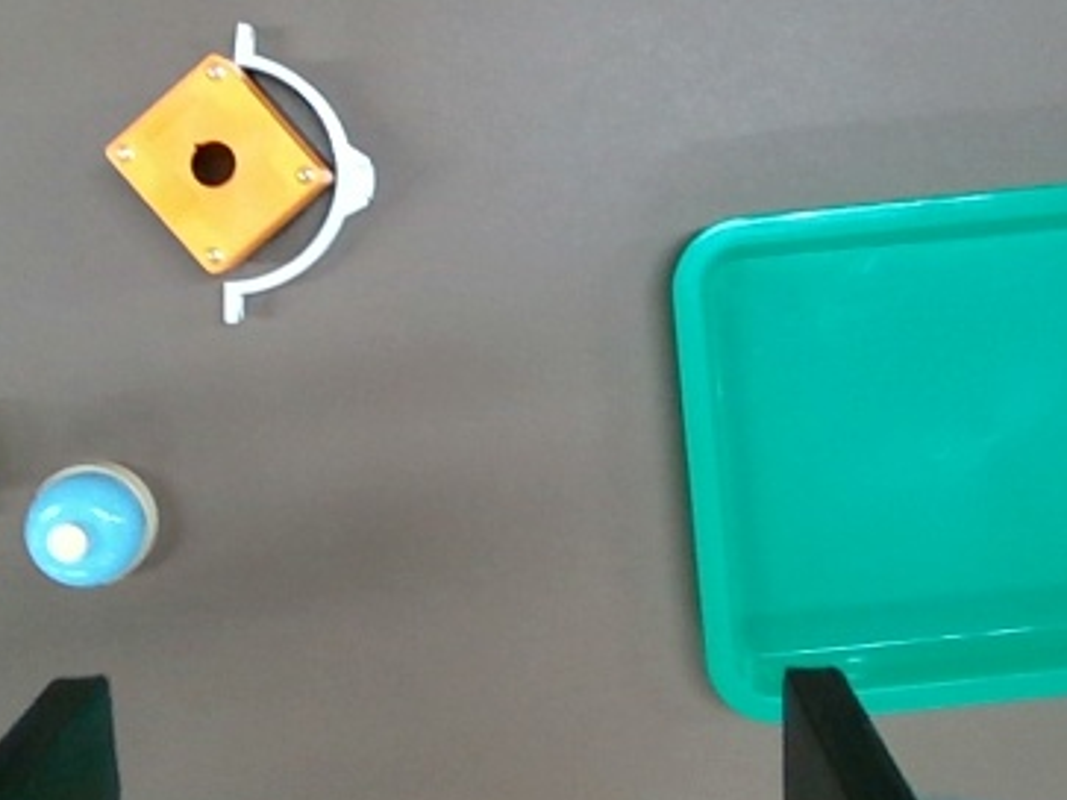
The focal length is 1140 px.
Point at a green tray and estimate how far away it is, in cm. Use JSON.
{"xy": [1009, 433], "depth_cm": 59.9}
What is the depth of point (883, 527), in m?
0.604
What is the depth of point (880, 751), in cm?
12.6
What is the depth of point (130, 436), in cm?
60.3
